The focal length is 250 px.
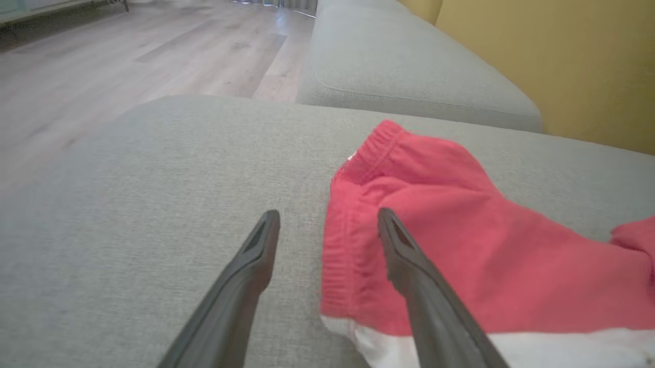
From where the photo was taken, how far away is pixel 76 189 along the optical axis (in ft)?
0.66

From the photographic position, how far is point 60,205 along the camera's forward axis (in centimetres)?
18.7

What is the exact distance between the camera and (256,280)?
0.250 ft

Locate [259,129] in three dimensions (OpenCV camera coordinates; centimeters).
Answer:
(-7.7, -7.5, 28.3)

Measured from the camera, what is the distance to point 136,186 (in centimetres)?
20.4

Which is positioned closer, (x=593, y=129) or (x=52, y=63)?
(x=593, y=129)

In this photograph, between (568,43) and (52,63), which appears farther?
(52,63)

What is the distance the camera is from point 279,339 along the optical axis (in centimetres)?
13.4

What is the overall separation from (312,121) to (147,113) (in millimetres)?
204

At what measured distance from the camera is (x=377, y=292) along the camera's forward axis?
0.11m

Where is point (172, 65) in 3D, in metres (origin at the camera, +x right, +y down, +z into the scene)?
(-0.834, -0.702, 1.321)

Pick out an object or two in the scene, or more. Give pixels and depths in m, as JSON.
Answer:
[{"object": "cushion", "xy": [153, 204], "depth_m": 0.190}, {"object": "wooden floor", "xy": [128, 51], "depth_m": 1.418}, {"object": "red shorts", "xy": [450, 240], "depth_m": 0.115}]

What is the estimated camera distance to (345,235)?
0.12 meters

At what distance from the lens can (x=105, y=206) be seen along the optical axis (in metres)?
0.19

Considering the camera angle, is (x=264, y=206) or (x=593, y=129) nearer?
(x=264, y=206)

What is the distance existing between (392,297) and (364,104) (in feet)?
1.49

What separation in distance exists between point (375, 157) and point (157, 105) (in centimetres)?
31.9

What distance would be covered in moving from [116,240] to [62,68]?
169.2 centimetres
